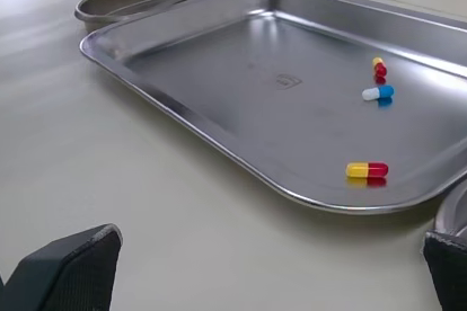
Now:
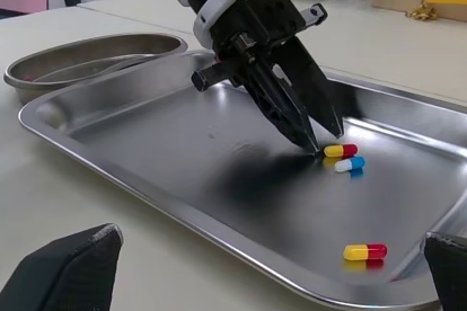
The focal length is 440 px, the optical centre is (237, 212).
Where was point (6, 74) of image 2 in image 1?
[76, 10]
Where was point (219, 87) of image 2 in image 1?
[271, 20]
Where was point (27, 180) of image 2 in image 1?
[85, 102]
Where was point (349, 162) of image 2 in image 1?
[376, 91]
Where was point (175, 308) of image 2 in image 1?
[187, 206]
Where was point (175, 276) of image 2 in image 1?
[193, 182]
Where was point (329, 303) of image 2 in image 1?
[313, 205]
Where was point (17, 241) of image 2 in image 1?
[70, 150]
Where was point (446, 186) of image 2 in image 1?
out of view
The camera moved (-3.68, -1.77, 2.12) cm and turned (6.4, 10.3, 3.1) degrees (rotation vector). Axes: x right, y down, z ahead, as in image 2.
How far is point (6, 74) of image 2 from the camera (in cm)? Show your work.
In image 1: (76, 10)
Lens distortion: small
Without the rotation = (76, 10) rotated by (-6.4, -10.3, -3.1) degrees = (-22, 64)
Parallax in x = -22 - 6 = -28 px
Pixels from centre = -22 - 237 = -259 px
Depth = (focal length * move right - pixels from centre * move ahead) / parallax = (440 * (-3.68) - (-259) * 2.12) / (-28) = (-1619.2 - (-549.08)) / (-28) = -1070.12 / (-28) = 38.2 cm
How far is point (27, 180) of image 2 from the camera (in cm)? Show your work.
In image 1: (85, 102)
Lens distortion: small
Without the rotation = (85, 102) rotated by (-6.4, -10.3, -3.1) degrees = (-11, 157)
Parallax in x = -11 - 27 = -38 px
Pixels from centre = -11 - 237 = -248 px
Depth = (focal length * move right - pixels from centre * move ahead) / parallax = (440 * (-3.68) - (-248) * 2.12) / (-38) = (-1619.2 - (-525.76)) / (-38) = -1093.44 / (-38) = 28.8 cm
